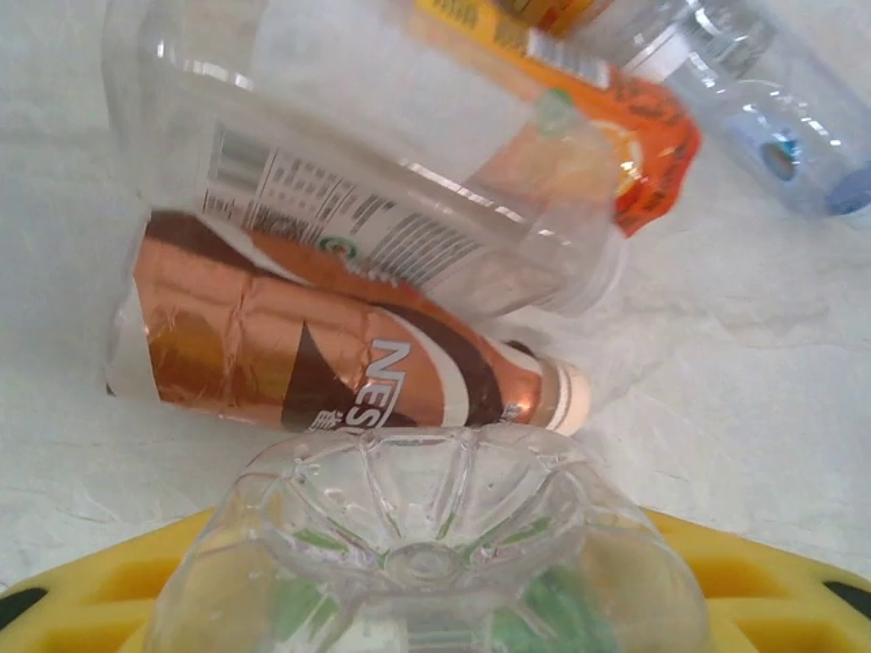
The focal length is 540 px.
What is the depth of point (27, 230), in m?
0.174
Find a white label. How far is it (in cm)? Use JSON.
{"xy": [264, 189], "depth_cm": 15.5}
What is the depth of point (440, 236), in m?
0.158
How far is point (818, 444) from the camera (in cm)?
29.4
